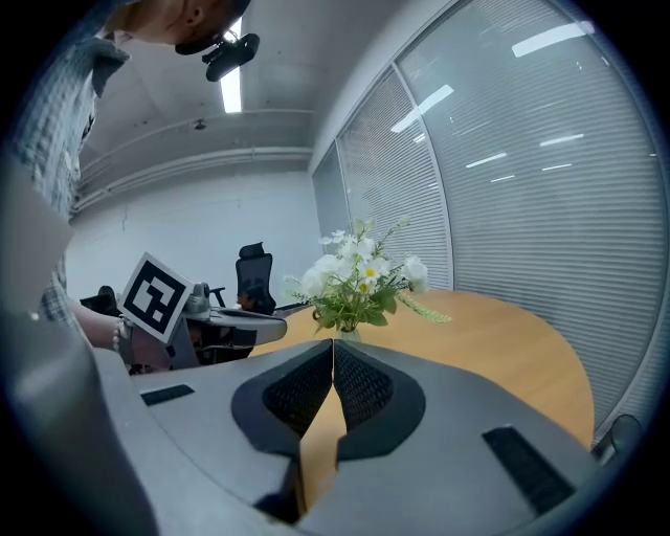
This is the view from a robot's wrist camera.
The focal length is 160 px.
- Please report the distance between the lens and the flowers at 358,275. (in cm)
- It's about 18.0 cm away.
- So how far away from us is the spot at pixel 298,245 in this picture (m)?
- The depth is 2.732 m.
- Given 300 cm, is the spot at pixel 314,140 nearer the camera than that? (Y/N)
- Y
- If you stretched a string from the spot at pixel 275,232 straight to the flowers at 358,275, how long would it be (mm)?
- Best guess: 2719 mm.
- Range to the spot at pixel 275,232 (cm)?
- The camera is 262.1 cm from the spot at pixel 275,232.
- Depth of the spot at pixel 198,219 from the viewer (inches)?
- Looks like 87.4 in.
